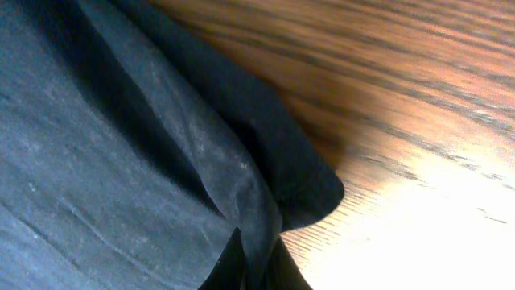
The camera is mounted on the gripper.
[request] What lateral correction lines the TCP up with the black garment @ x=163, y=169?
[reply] 0.036 m to the left.
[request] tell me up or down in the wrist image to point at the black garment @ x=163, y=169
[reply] Up.
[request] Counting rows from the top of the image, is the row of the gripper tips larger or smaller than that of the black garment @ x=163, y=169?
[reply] Larger.
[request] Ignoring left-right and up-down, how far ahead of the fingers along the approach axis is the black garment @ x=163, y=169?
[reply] About 0.017 m.
